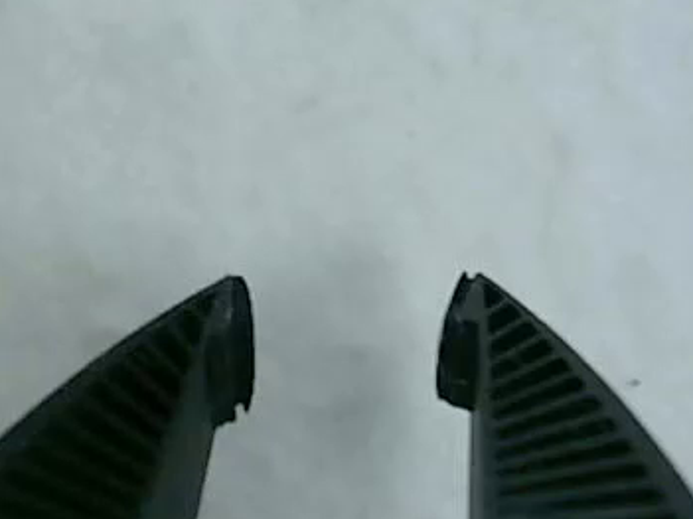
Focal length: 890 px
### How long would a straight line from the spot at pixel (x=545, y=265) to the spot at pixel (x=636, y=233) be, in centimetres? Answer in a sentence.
A straight line from the spot at pixel (x=545, y=265) to the spot at pixel (x=636, y=233) would be 2.5 cm long.

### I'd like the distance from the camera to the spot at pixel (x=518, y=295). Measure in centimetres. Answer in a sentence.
The range from the camera to the spot at pixel (x=518, y=295) is 21.9 cm.

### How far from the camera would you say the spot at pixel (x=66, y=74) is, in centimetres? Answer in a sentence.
The spot at pixel (x=66, y=74) lies at roughly 20.7 cm from the camera.

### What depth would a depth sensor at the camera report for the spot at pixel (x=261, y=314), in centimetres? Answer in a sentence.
The camera is separated from the spot at pixel (x=261, y=314) by 21.1 cm.

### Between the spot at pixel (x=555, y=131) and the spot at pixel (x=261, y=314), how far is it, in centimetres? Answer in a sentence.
distance from the spot at pixel (x=261, y=314) to the spot at pixel (x=555, y=131) is roughly 8.7 cm

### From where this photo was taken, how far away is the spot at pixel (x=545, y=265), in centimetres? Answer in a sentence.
The distance from the camera to the spot at pixel (x=545, y=265) is 22.1 cm.

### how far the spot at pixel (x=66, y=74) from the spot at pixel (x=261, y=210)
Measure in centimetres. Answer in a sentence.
From the spot at pixel (x=66, y=74) to the spot at pixel (x=261, y=210) it is 5.6 cm.

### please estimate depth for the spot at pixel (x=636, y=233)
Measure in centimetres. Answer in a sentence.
The spot at pixel (x=636, y=233) lies at roughly 22.4 cm from the camera.

